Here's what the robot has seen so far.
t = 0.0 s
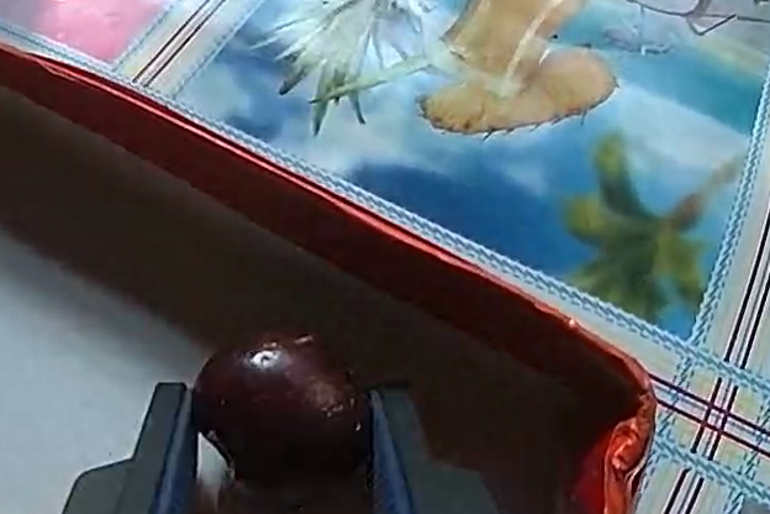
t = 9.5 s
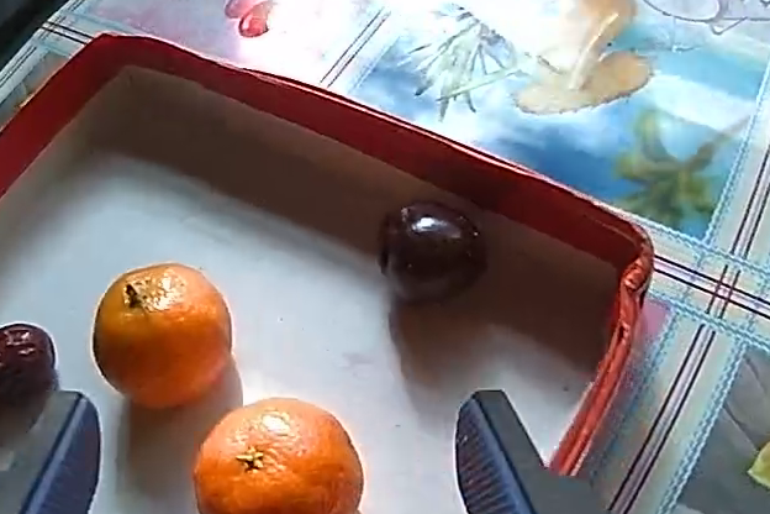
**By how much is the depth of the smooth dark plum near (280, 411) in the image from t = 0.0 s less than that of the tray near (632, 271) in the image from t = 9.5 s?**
4.3 centimeters.

